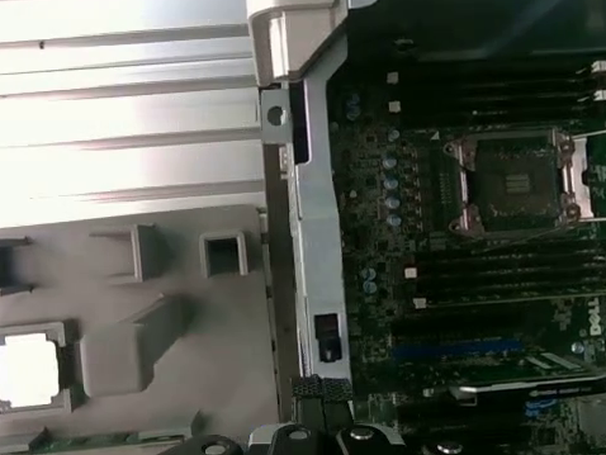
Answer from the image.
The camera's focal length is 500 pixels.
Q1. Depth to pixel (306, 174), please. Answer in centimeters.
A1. Roughly 22.2 centimeters

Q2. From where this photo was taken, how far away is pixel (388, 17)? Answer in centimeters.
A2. Roughly 27.3 centimeters

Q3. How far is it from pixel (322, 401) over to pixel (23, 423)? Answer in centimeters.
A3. Roughly 31.6 centimeters

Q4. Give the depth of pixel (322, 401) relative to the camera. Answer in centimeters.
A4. Roughly 14.3 centimeters

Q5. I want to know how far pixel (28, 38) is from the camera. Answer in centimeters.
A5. Roughly 36.9 centimeters

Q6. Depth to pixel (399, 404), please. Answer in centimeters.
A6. Roughly 36.3 centimeters

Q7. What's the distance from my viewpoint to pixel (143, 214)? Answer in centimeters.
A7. Roughly 36.8 centimeters

